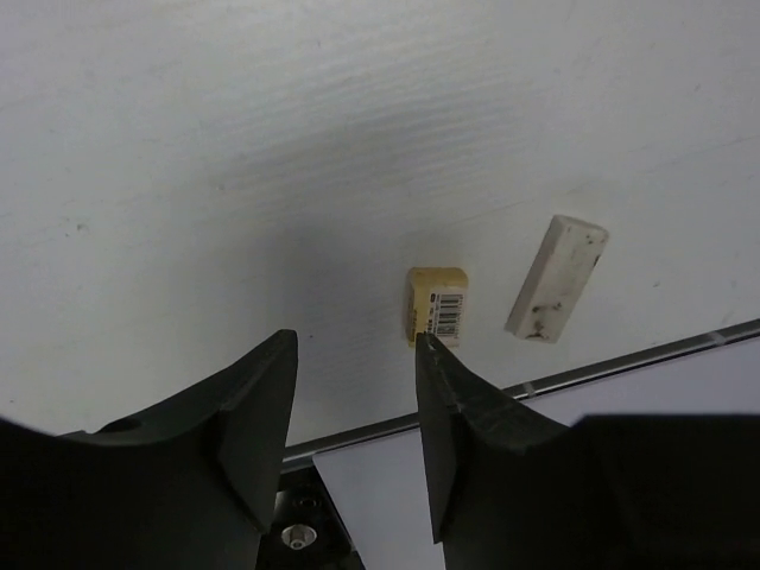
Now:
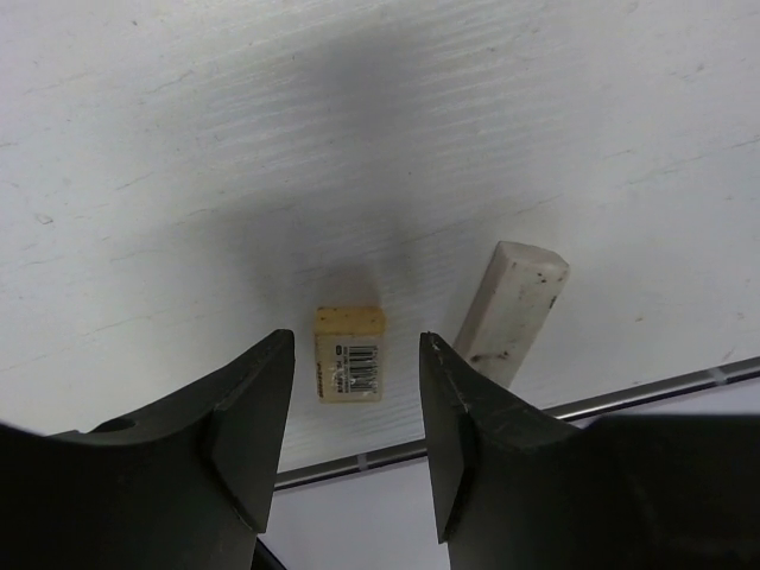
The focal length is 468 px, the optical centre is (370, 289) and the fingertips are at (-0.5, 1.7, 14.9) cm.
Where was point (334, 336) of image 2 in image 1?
[429, 286]
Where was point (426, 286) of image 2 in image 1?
[499, 249]
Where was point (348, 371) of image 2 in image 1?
[438, 317]
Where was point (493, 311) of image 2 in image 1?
[549, 270]
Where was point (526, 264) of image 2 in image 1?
[578, 228]
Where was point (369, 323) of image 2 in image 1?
[456, 276]
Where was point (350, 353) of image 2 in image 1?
[442, 300]
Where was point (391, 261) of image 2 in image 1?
[470, 230]
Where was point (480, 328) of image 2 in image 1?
[539, 283]
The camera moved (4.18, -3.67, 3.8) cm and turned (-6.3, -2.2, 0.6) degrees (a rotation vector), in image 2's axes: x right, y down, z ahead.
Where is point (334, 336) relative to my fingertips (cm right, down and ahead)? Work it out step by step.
Same point in image 1: (429, 286)
Lens distortion: small
With the camera's turn undone = (429, 286) rotated by (6.3, 2.2, -0.6) degrees = (448, 233)
Disparity in x = 448 - 334 = 114 px
Pixels from centre = 448 - 370 = 78 px
Depth = (focal length * move right - pixels from centre * move ahead) / disparity = (468 * 4.18 - 78 * 3.8) / 114 = (1956.24 - 296.4) / 114 = 1659.84 / 114 = 14.6 cm
Right of the camera = (x - centre x) * depth / focal length = (334 - 370) * 14.6 / 468 = -1.1 cm
Down from the camera = (y - centre y) * depth / focal length = (336 - 289) * 14.6 / 468 = 1.5 cm
Offset = (right, down, depth) - fingertips = (-1.1, 1.5, 14.6) - (-0.5, 1.7, 14.9) = (-0.6, -0.2, -0.3) cm
If I closed now, would that point be between the fingertips? yes
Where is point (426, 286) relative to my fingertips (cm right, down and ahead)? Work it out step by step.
Same point in image 1: (499, 249)
Lens distortion: small
With the camera's turn undone = (499, 249) rotated by (6.3, 2.2, -0.6) degrees = (520, 194)
Disparity in x = 520 - 426 = 94 px
Pixels from centre = 520 - 370 = 150 px
Depth = (focal length * move right - pixels from centre * move ahead) / disparity = (468 * 4.18 - 150 * 3.8) / 94 = (1956.24 - 570) / 94 = 1386.24 / 94 = 14.7 cm
Right of the camera = (x - centre x) * depth / focal length = (426 - 370) * 14.7 / 468 = 1.8 cm
Down from the camera = (y - centre y) * depth / focal length = (286 - 289) * 14.7 / 468 = -0.1 cm
Offset = (right, down, depth) - fingertips = (1.8, -0.1, 14.7) - (-0.5, 1.7, 14.9) = (2.3, -1.8, -0.2) cm
If I closed now, would that point be between the fingertips? maybe
